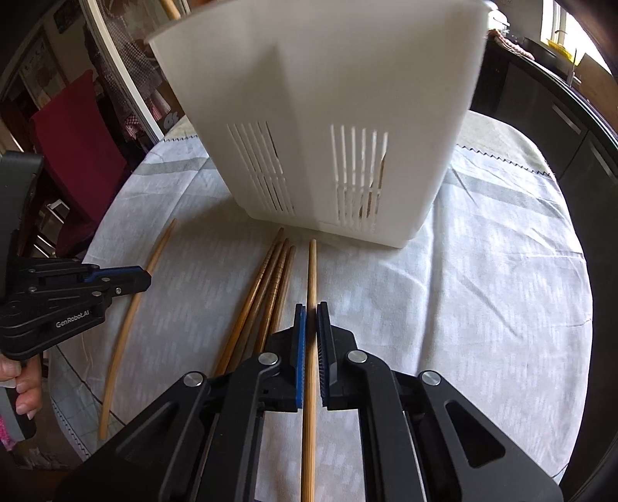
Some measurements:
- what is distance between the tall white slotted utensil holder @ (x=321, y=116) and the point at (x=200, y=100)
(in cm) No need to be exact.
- approx. 6 centimetres
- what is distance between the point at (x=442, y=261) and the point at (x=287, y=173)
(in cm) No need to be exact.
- approx. 12 centimetres
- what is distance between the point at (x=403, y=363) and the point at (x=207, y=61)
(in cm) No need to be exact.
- approx. 19 centimetres
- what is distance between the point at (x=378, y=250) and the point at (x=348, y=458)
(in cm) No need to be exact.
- approx. 14 centimetres
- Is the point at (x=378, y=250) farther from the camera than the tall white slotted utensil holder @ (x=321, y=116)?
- yes
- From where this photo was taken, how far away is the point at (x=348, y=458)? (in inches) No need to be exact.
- approx. 4 inches
